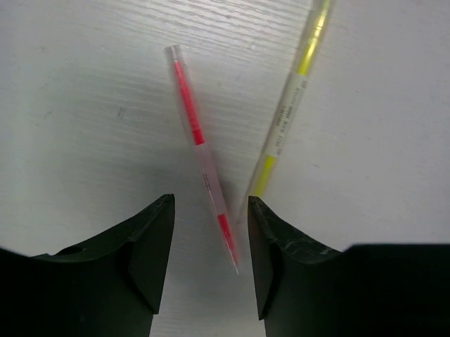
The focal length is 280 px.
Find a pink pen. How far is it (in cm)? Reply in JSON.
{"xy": [188, 112], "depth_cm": 15.8}
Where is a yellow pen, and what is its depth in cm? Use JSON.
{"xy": [319, 15], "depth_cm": 14.6}
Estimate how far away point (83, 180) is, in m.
0.169
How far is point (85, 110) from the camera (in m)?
0.155
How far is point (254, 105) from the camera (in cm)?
16.1
